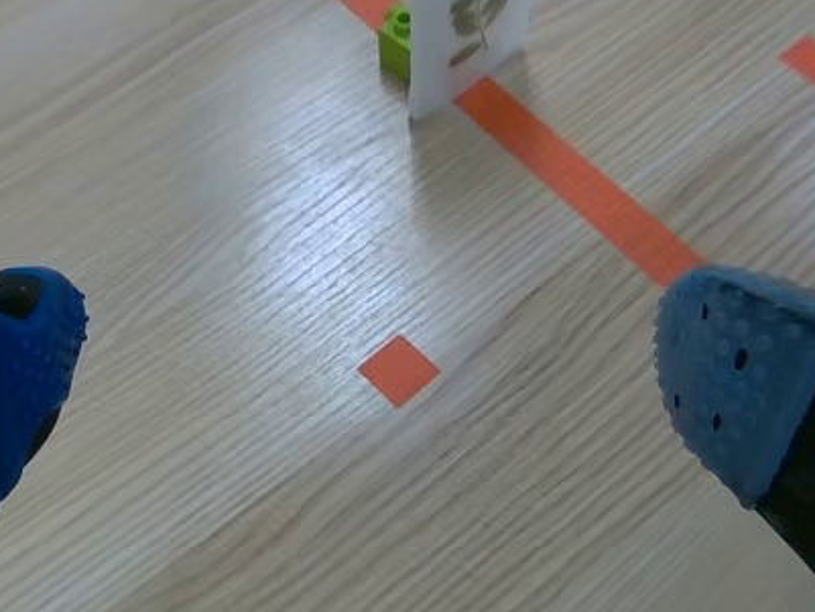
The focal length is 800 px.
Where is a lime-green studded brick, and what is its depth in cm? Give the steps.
Pixel: (393, 39)
Opposite edges: (394, 5), (394, 72)
Apparent size = 72 - 5 = 67 px
Actual size ≈ 2.7 cm
Depth = focal length · actual size / apparent size = 800 · 2.7 / 67 = 32.2 cm
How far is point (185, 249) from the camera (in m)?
0.304
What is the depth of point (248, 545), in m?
0.253
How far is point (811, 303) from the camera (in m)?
0.086
